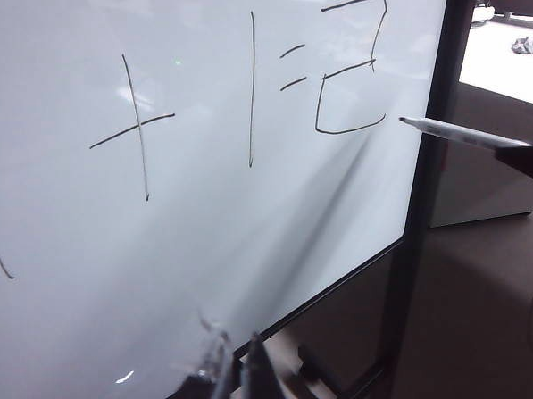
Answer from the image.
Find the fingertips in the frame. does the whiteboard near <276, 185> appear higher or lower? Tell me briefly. The whiteboard near <276, 185> is higher in the frame.
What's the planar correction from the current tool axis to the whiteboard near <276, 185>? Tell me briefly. The gripper should go 6 mm right and 111 mm down.
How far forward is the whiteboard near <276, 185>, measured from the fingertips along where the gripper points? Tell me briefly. Around 279 mm forward.
